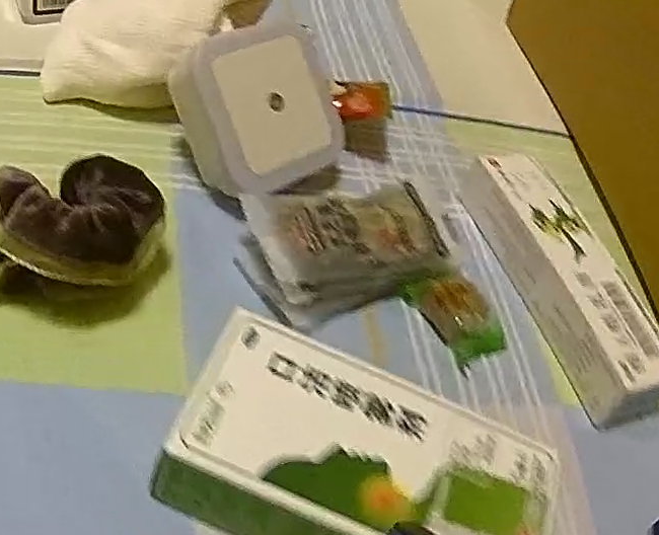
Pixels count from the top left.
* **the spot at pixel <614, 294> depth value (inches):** 11.9
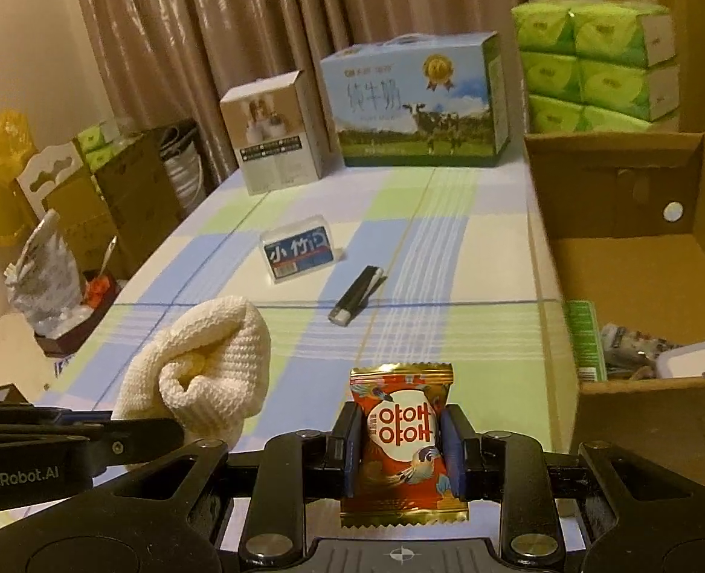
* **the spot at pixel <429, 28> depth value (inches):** 52.2
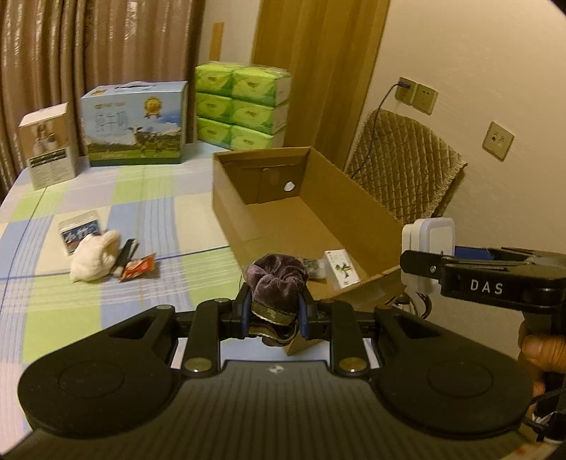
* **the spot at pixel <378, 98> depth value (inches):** 35.5
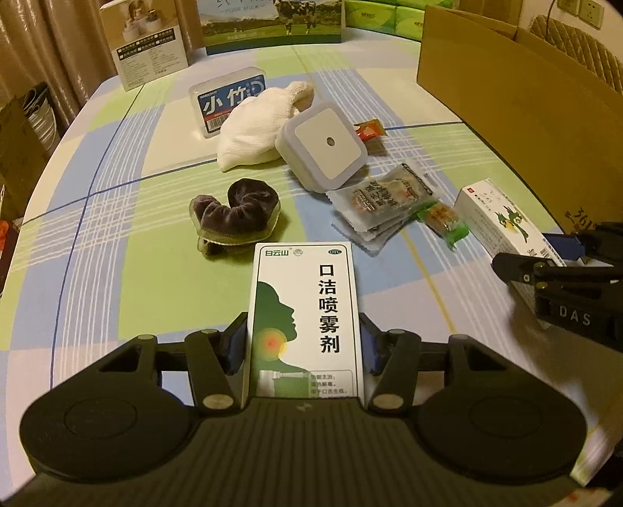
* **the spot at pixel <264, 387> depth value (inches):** 4.7
